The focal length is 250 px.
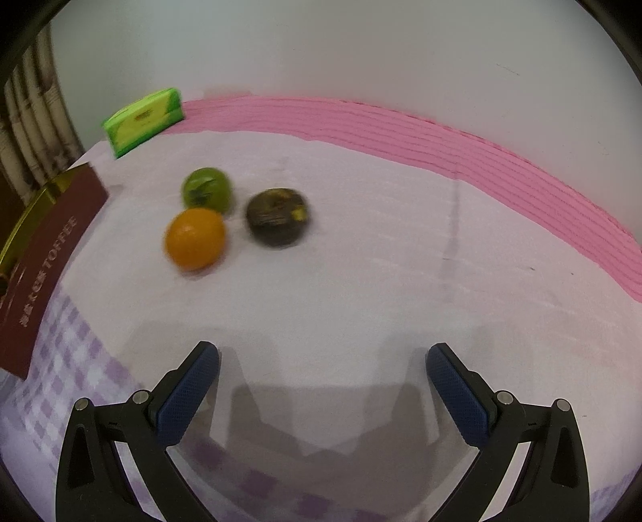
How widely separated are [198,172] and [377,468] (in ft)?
0.65

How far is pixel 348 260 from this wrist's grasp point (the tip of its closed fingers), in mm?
48

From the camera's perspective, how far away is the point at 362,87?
27.7 centimetres

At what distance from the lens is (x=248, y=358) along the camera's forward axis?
0.11 metres

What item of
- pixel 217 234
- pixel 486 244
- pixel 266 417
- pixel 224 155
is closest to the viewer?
pixel 266 417

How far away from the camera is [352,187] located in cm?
18.1

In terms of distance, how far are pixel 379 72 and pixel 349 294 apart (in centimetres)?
31.9

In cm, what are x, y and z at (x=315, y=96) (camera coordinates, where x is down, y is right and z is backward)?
(-26.9, -0.9, -31.0)

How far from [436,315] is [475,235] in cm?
7.9

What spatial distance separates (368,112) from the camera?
276 mm

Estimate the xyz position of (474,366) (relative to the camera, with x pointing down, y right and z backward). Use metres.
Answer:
(0.049, 0.080, -0.105)

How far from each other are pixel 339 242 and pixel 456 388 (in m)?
0.10

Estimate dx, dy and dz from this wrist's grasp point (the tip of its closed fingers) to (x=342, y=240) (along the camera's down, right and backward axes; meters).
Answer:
(-0.056, 0.011, -0.022)

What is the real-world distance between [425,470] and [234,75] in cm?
53.4

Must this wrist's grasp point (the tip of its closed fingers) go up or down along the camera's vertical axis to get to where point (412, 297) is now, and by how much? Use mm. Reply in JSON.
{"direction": "up", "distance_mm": 23}

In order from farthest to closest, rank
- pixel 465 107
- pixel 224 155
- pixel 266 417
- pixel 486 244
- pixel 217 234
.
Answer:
pixel 465 107 > pixel 224 155 > pixel 486 244 > pixel 217 234 > pixel 266 417

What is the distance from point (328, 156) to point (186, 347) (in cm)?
19.0

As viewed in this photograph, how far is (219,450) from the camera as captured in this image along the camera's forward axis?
0.08m

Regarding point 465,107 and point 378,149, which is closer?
point 378,149

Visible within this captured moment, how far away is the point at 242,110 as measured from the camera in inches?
11.55

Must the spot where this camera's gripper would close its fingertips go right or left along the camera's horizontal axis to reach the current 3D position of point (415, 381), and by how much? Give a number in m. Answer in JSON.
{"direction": "right", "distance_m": 0.043}

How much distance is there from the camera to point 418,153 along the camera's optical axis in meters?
0.22

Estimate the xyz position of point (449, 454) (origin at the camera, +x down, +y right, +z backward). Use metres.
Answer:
(0.085, 0.060, -0.081)

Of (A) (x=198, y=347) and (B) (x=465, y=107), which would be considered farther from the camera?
(B) (x=465, y=107)

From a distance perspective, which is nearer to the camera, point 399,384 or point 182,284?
point 399,384

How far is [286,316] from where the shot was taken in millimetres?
123

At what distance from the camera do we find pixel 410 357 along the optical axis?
0.11 m
